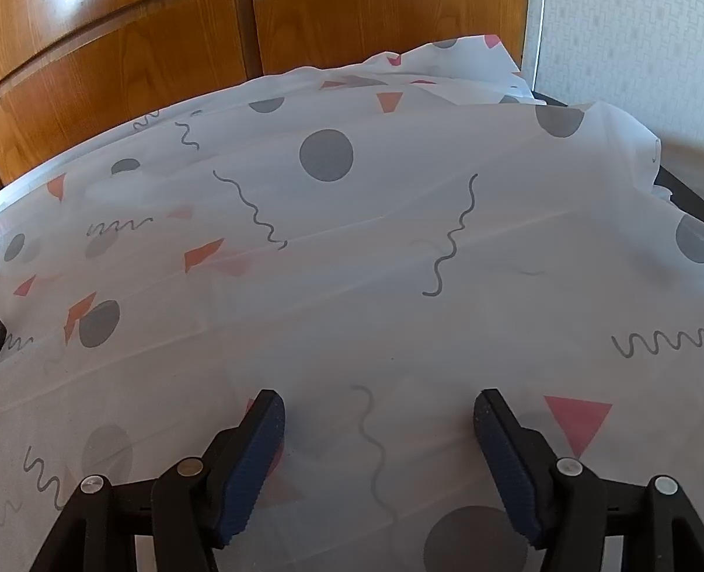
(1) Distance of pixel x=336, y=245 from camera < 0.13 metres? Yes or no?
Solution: no
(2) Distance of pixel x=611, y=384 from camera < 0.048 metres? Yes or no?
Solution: no
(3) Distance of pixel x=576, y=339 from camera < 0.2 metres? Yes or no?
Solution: yes
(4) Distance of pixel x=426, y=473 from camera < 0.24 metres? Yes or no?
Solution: yes
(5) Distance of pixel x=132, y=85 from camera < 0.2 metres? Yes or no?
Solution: no
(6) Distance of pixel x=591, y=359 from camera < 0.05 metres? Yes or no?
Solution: no
